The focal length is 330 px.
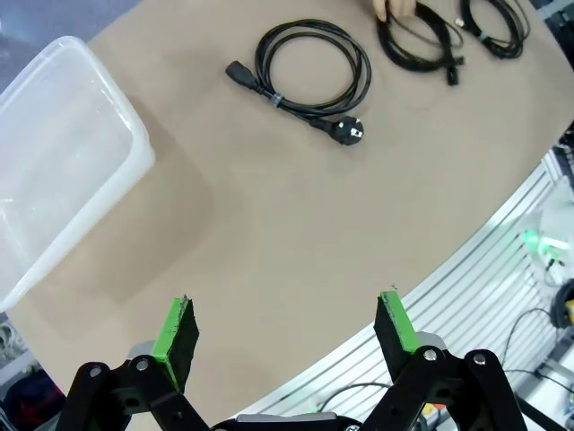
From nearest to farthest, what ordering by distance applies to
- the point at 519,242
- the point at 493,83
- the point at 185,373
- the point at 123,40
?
the point at 185,373, the point at 123,40, the point at 493,83, the point at 519,242

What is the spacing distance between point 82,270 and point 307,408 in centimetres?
49.7

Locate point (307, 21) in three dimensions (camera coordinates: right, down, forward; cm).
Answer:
(3.1, -28.6, 40.5)

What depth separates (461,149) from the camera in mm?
440

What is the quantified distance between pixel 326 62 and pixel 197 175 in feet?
0.779

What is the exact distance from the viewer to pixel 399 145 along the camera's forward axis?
16.99 inches

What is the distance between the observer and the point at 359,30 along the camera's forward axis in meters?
0.419

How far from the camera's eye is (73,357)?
40.6 cm

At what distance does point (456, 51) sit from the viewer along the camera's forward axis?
0.433 meters

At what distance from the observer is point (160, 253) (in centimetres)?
41.2

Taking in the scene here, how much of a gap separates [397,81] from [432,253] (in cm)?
25.8

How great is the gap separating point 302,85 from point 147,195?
0.839 ft

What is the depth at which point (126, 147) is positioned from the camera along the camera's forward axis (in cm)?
39.2

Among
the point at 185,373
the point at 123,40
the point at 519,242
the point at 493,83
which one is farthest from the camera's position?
the point at 519,242

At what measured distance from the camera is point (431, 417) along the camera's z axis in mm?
621

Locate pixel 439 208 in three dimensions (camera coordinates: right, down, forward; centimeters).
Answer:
(22.4, -1.9, 44.1)

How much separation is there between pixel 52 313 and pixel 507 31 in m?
0.935

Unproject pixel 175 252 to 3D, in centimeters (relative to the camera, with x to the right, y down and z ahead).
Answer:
(-14.6, 4.1, 41.4)

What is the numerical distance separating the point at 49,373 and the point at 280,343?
40.1 cm

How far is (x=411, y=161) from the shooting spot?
43.4 centimetres

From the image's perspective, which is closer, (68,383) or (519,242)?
(68,383)

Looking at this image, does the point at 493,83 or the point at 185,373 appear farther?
the point at 493,83

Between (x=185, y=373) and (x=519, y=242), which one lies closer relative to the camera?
(x=185, y=373)
